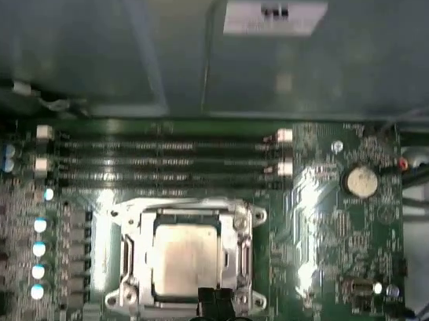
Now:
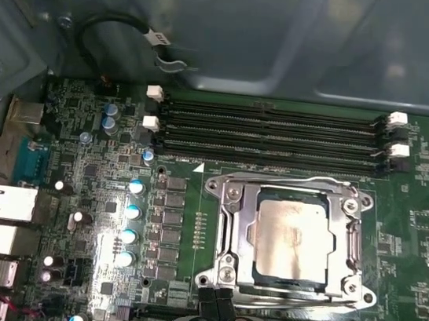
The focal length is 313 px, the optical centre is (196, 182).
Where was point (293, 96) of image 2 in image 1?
[188, 116]
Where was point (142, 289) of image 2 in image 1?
[60, 313]
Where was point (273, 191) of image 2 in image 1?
[170, 216]
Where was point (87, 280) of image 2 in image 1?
[10, 310]
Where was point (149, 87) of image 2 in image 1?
[38, 128]
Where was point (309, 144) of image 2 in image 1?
[205, 165]
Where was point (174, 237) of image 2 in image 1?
[80, 267]
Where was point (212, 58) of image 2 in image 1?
[92, 96]
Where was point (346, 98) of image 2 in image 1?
[239, 114]
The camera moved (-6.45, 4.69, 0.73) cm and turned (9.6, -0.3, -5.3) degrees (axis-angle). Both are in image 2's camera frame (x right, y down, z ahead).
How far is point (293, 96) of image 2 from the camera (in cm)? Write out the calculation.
In image 1: (188, 116)
Lens distortion: small
Corrected for the turn = (188, 116) rotated by (-9.6, 0.3, 5.3) degrees = (193, 169)
Disparity in x = 193 - 293 = -100 px
Pixels from centre = 193 - 196 = -3 px
Depth = (focal length * move right - pixels from centre * move ahead) / disparity = (313 * (-6.45) - (-3) * 0.73) / (-100) = (-2018.85 - (-2.19)) / (-100) = -2016.66 / (-100) = 20.2 cm
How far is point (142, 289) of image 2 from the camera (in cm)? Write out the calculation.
In image 1: (60, 313)
Lens distortion: small
Corrected for the turn = (60, 313) rotated by (-9.6, 0.3, 5.3) degrees = (35, 365)
Disparity in x = 35 - 142 = -107 px
Pixels from centre = 35 - 196 = -161 px
Depth = (focal length * move right - pixels from centre * move ahead) / disparity = (313 * (-6.45) - (-161) * 0.73) / (-107) = (-2018.85 - (-117.53)) / (-107) = -1901.32 / (-107) = 17.8 cm
